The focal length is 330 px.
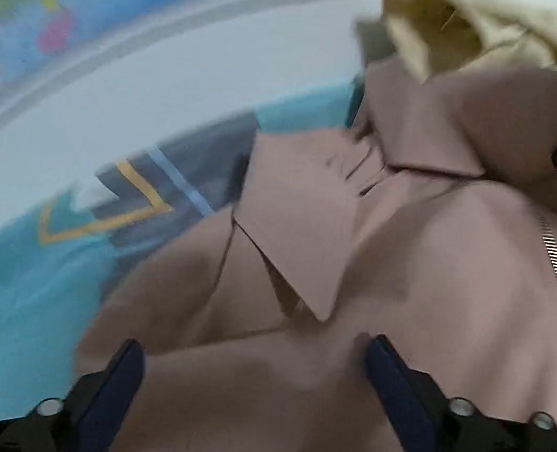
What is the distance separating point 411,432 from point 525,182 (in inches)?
7.71

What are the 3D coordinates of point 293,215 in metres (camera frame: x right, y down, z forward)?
(0.008, -0.006, 0.174)

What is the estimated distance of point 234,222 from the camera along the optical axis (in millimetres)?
179

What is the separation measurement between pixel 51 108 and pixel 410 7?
302mm

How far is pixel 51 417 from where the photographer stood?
0.186 ft

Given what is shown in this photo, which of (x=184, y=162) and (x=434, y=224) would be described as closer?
(x=434, y=224)

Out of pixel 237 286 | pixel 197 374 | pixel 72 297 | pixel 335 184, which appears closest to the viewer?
pixel 197 374

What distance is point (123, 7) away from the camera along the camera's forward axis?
17.8 cm

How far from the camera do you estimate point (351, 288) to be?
157mm

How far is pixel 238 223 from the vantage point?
17.6 centimetres

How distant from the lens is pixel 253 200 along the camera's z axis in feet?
0.594

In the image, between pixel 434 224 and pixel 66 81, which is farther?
pixel 66 81

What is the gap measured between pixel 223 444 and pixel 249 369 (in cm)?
3.5

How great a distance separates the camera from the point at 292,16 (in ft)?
0.736

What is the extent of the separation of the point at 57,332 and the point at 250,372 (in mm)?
187

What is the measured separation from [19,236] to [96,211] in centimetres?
9.1

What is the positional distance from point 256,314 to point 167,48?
20.0 cm

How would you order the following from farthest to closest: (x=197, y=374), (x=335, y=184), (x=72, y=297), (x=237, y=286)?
(x=72, y=297) → (x=335, y=184) → (x=237, y=286) → (x=197, y=374)

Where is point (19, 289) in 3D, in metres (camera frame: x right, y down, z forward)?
(-0.269, 0.061, 0.259)

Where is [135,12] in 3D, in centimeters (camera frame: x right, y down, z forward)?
(-9.8, -15.8, 18.4)

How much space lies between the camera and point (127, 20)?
18.6 cm

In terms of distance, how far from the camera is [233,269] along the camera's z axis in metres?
0.166

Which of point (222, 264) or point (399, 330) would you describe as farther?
point (222, 264)
